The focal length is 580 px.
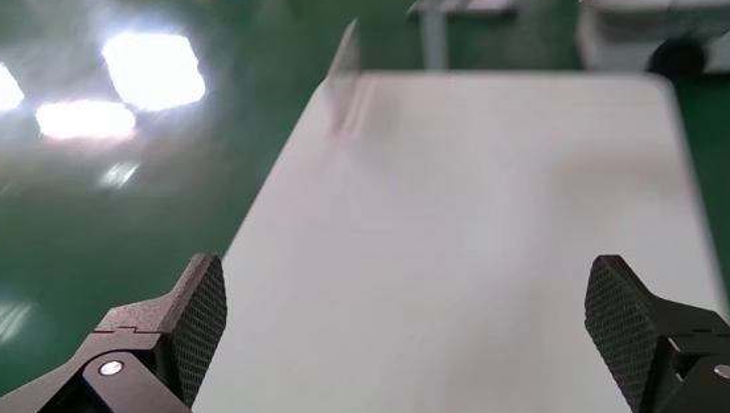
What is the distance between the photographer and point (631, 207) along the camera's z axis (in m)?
0.722

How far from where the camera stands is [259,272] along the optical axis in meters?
0.674

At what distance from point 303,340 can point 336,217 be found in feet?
0.609

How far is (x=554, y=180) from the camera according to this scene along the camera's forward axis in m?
0.769

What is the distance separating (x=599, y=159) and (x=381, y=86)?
0.360 metres

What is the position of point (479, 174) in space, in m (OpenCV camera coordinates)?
(0.156, -0.043, 0.787)

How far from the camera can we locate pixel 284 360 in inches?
23.04

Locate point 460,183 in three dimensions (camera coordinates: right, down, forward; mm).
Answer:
(129, -30, 774)

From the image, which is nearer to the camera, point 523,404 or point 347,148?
point 523,404

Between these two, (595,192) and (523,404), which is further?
(595,192)

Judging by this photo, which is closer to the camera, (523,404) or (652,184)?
(523,404)

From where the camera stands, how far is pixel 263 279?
0.665 metres

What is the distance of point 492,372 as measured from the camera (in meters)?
0.568

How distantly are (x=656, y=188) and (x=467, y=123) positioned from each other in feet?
0.912

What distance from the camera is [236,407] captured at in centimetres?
54.8

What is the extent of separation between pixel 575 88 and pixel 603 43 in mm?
1056

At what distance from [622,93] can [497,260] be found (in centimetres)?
41.2

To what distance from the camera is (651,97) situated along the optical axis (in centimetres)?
88.9

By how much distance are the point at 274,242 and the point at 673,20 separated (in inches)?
63.37

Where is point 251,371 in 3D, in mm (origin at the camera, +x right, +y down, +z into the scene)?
(-115, 168, 576)

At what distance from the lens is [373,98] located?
92.5 cm
